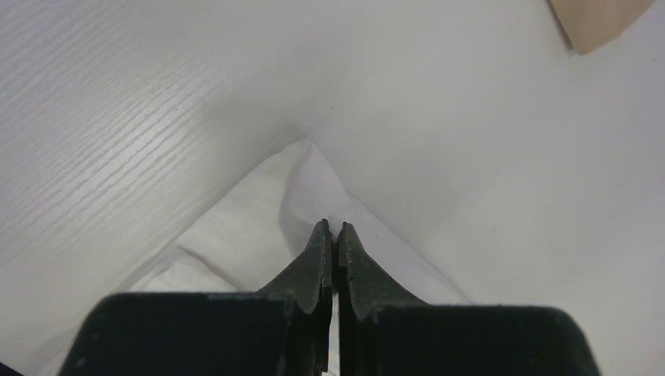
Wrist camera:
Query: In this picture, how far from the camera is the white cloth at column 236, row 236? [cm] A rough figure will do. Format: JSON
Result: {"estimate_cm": 21}
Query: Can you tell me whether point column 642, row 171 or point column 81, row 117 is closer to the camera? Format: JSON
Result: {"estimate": "point column 81, row 117"}
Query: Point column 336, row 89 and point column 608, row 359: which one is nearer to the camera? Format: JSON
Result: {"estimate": "point column 336, row 89"}
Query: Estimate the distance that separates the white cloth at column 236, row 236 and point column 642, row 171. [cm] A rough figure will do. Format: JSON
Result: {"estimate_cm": 40}
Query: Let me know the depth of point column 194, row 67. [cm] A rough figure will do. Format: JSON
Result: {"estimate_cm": 19}
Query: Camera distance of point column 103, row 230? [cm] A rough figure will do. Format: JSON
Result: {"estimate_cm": 19}
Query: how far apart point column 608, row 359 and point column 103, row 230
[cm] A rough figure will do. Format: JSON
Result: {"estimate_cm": 51}
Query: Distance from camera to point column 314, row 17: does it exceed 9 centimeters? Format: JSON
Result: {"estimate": true}
